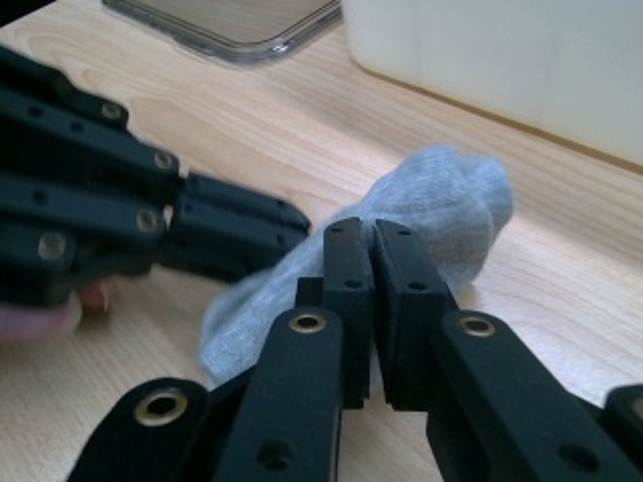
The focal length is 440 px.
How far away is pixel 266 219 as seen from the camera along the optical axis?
119 millimetres

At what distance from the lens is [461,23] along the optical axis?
16.4 centimetres

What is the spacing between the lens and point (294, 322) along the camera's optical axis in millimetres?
69

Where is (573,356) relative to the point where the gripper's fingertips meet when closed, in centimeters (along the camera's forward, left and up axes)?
(1.0, -6.1, -2.7)

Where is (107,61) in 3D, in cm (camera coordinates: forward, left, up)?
(27.8, 13.5, 11.4)

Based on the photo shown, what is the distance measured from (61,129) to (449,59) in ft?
0.474

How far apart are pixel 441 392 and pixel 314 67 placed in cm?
20.6

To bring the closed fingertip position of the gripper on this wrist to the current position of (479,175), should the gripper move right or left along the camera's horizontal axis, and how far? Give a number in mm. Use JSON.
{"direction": "right", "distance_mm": 25}

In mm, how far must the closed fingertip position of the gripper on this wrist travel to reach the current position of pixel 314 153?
94

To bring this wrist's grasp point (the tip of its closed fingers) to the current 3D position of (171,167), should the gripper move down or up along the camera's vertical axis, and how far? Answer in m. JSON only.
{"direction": "up", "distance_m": 0.027}

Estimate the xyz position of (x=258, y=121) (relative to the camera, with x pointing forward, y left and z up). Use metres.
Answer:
(0.214, 0.031, 0.059)

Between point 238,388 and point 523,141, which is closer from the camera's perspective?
point 238,388

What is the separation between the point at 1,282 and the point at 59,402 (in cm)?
6.6

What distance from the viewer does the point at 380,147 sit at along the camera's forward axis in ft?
0.619

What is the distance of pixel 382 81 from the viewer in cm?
21.8

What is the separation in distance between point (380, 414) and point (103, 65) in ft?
0.881

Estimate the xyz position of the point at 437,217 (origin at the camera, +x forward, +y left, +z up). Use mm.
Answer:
(92, -24, 5)

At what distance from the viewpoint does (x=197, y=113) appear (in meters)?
0.227

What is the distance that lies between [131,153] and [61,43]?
24.6 cm

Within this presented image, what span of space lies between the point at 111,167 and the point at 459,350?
0.353ft

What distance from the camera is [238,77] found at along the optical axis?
0.795ft

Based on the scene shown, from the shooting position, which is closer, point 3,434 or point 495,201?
point 495,201

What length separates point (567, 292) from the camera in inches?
5.30

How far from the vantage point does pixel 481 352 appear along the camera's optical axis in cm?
6.2

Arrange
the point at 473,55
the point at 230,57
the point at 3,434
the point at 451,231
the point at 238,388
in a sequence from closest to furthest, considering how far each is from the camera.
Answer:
the point at 238,388 < the point at 451,231 < the point at 3,434 < the point at 473,55 < the point at 230,57

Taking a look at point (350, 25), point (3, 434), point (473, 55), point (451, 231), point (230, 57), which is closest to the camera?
point (451, 231)
